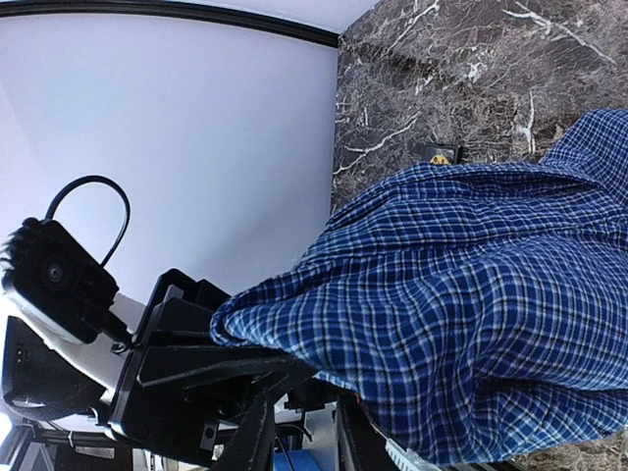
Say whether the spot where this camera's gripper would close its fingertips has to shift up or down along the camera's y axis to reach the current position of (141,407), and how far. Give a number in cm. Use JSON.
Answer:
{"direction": "down", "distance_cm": 2.5}

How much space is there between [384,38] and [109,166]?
590 mm

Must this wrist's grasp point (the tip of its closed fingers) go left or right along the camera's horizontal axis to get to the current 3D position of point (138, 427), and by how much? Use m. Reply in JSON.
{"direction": "left", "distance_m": 0.074}

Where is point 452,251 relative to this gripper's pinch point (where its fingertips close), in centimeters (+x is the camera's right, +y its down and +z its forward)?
(5.5, -4.6, 2.4)

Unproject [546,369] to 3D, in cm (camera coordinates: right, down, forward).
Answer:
(7.5, 4.1, 8.0)

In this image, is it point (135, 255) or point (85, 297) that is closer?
point (85, 297)

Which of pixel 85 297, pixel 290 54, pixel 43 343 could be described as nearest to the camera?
pixel 85 297

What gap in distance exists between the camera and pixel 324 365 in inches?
3.29

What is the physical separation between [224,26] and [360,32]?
0.306m

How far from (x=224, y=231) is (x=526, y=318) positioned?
0.642 m

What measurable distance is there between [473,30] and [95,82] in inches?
27.42

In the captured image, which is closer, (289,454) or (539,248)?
(539,248)

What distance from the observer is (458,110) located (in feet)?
1.292

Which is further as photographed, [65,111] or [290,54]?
[290,54]

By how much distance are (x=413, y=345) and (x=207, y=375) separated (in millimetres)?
83

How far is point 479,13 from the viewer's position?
0.338m

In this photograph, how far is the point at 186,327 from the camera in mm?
144

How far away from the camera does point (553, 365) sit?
7.9cm

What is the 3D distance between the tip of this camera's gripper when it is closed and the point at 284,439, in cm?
87.7

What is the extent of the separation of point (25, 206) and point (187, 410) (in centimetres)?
66.0

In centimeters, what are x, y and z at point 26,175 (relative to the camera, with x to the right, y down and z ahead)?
(-57.6, -12.6, 51.9)

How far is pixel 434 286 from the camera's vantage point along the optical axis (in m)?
0.094

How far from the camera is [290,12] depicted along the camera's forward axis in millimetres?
649

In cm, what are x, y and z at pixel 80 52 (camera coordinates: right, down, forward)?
(-48.4, -39.6, 53.7)

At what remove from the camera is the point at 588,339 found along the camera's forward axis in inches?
3.01

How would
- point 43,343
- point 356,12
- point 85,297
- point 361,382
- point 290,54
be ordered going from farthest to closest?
point 290,54 > point 356,12 > point 43,343 > point 85,297 > point 361,382

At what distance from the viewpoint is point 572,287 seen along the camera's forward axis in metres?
0.083
